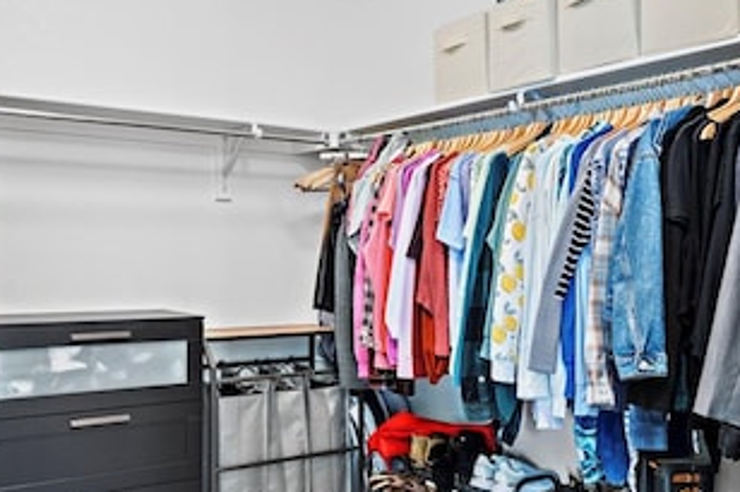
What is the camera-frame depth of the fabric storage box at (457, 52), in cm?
293.2
